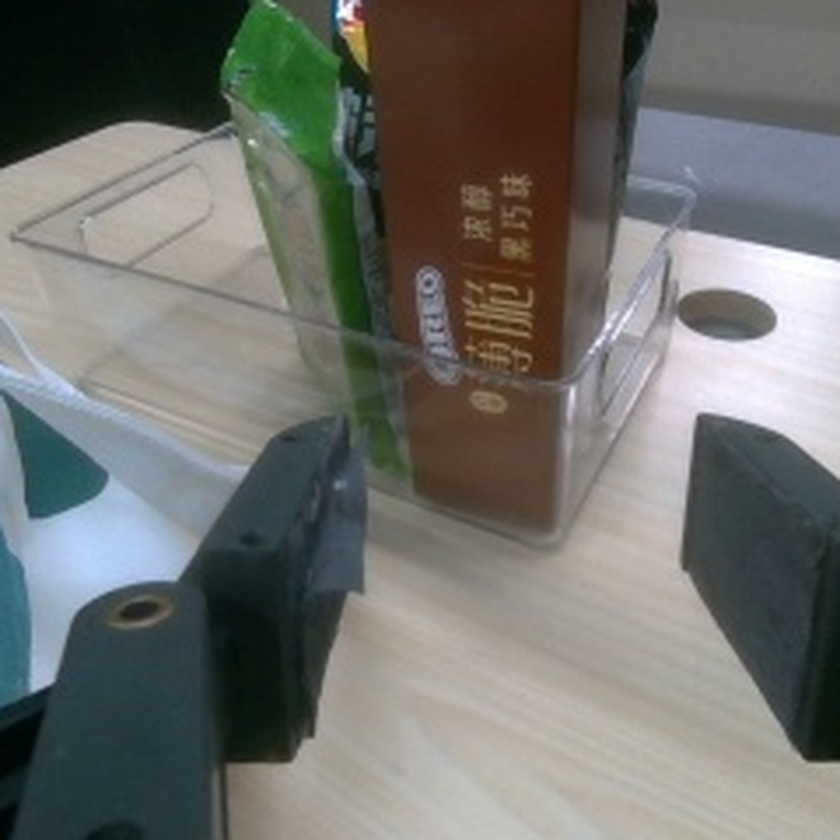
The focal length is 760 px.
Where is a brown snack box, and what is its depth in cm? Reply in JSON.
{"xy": [495, 71], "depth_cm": 17.8}
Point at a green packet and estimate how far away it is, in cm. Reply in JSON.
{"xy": [278, 75], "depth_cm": 24.1}
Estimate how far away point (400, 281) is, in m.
0.228
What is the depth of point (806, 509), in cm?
7.5
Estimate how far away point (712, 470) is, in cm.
9.6
